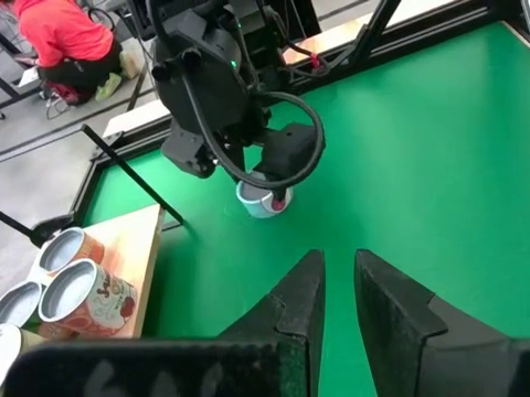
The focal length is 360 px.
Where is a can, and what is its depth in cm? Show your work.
Position in the image: (88, 299)
Opposite edges: (52, 281), (124, 326)
Apparent span = sqrt((124 - 52)^2 + (326 - 281)^2) = 85 px
True span ≈ 8.4 cm
Depth = focal length * true span / apparent span = 360 * 8.4 / 85 = 35.6 cm
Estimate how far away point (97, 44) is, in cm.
284.9
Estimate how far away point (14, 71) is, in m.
3.920
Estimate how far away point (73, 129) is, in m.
2.931
